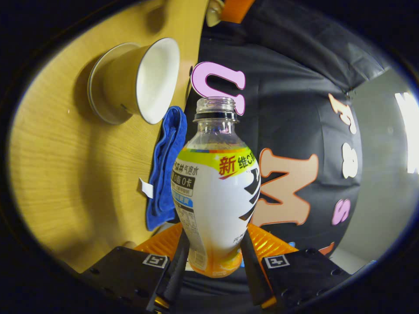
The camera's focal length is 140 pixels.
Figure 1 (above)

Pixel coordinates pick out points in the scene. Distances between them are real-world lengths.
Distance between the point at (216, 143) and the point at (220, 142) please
0.003 m
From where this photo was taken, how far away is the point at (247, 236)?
0.088 m
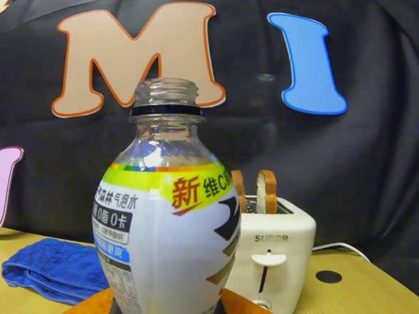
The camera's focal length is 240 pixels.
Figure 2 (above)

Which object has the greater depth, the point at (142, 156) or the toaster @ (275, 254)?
the toaster @ (275, 254)
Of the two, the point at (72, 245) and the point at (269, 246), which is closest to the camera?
the point at (269, 246)
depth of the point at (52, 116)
0.408 m
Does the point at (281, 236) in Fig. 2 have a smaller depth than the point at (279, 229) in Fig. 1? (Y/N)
Y
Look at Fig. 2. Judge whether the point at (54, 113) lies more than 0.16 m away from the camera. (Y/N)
Y
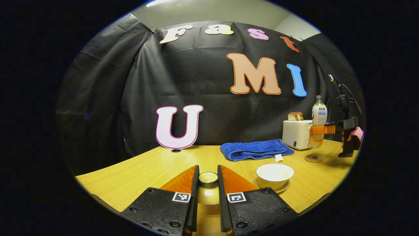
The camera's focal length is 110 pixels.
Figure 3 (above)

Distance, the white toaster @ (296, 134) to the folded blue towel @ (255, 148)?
0.234 m
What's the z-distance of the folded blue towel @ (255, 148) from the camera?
0.429 m
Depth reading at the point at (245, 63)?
0.540 m
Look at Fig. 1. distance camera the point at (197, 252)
0.084 m
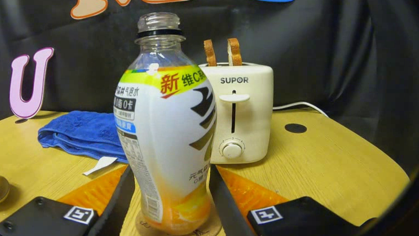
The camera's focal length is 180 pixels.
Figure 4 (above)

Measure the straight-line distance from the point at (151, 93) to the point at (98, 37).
0.428 m
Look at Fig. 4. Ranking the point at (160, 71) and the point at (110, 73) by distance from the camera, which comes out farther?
the point at (110, 73)
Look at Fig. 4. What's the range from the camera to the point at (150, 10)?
0.320 m
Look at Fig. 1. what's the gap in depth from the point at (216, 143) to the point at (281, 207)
0.370 m
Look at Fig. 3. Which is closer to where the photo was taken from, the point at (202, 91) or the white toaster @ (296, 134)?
the white toaster @ (296, 134)
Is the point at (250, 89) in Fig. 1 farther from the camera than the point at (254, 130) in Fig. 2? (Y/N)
Y
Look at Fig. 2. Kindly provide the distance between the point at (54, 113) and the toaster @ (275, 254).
0.488 m
